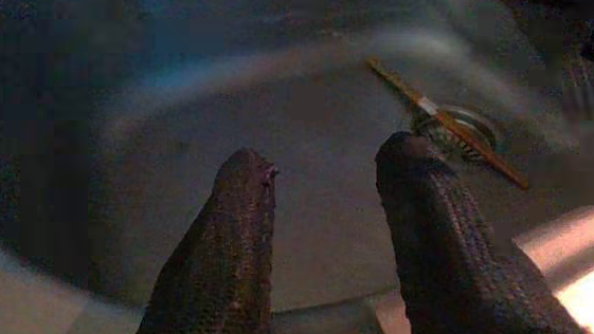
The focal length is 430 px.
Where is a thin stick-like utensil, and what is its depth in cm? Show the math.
Position in the image: (419, 99)
Edge pixels: (369, 58), (528, 186)
Apparent size = sqrt((528 - 369)^2 + (186 - 58)^2) = 204 px
Physical size ≈ 21.4 cm
Distance = focal length * physical size / apparent size = 430 * 21.4 / 204 = 45.1 cm
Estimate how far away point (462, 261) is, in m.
0.06
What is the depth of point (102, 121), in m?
0.38
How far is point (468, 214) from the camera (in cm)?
7.0
